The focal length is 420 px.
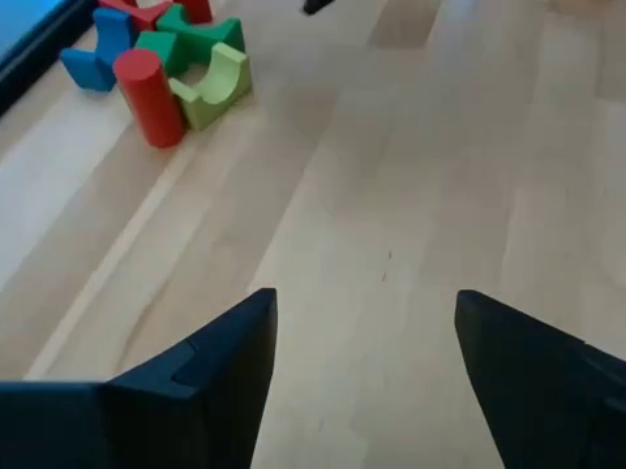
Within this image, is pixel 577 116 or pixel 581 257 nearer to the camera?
pixel 581 257

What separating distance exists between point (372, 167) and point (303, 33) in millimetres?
157

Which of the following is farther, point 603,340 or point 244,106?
point 244,106

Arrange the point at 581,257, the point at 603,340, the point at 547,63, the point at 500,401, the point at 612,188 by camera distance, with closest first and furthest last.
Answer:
1. the point at 500,401
2. the point at 603,340
3. the point at 581,257
4. the point at 612,188
5. the point at 547,63

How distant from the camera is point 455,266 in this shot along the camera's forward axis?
25.5cm

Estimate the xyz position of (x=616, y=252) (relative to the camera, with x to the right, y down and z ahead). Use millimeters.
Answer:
(189, 11, 258)

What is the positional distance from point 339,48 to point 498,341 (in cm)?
32.7

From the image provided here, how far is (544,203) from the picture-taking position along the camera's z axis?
277mm

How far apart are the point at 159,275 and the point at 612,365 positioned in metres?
0.236

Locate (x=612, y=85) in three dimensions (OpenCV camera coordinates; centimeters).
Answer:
(23.8, -11.9, 33.0)

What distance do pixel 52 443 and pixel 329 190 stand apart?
10.03 inches

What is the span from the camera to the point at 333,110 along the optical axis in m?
0.322

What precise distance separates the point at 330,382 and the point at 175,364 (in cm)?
17.0

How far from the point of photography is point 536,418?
72mm

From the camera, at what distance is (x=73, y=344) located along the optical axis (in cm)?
23.6

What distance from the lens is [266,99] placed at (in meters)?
0.329

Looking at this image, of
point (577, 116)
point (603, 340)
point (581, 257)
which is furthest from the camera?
point (577, 116)

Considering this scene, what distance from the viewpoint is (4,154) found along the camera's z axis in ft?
1.001

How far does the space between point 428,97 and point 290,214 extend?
0.150m

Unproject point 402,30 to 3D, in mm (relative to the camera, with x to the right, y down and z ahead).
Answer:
(78, -178, 368)

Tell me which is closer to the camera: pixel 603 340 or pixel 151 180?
pixel 603 340

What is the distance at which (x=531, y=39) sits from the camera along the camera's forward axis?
36.0 centimetres

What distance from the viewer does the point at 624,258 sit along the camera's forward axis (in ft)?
0.840
